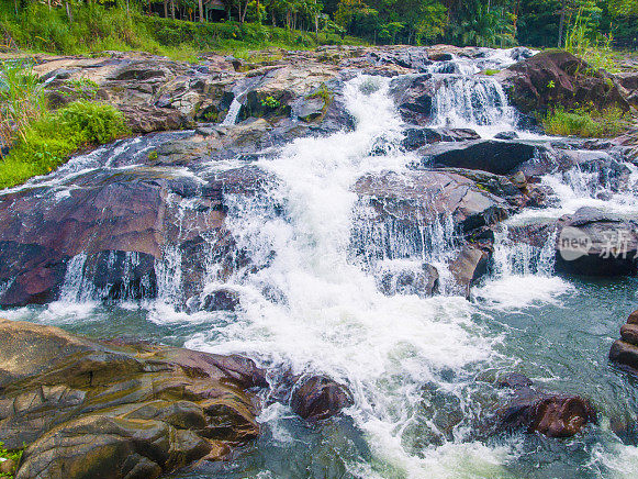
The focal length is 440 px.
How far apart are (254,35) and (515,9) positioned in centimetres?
2303

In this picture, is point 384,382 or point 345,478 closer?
point 345,478

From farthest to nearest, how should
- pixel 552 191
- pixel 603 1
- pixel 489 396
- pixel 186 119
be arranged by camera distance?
pixel 603 1
pixel 186 119
pixel 552 191
pixel 489 396

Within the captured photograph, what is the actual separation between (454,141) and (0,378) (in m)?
10.3

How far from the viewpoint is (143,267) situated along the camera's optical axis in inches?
301

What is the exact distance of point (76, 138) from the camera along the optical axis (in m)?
11.2

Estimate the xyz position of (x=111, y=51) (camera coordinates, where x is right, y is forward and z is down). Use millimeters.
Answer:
(-8738, 19795, -8034)

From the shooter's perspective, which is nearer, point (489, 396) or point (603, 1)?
point (489, 396)

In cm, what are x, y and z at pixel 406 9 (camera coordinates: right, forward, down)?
(670, 3249, -1726)

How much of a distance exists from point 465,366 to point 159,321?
451cm

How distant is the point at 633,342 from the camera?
5.19 meters

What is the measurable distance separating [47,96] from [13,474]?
1193 cm

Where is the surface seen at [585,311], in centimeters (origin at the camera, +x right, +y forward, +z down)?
(434, 669, 117)

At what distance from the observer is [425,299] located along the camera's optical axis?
7293mm

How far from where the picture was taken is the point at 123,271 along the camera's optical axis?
25.0 ft

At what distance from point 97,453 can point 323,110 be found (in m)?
11.0

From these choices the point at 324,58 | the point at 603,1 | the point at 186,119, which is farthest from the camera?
the point at 603,1

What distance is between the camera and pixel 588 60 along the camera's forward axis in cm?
1484

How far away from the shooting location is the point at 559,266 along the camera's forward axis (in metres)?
8.06

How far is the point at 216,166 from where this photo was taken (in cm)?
996

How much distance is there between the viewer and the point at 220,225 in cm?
838

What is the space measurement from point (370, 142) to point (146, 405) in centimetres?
896

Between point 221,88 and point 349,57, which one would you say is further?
point 349,57
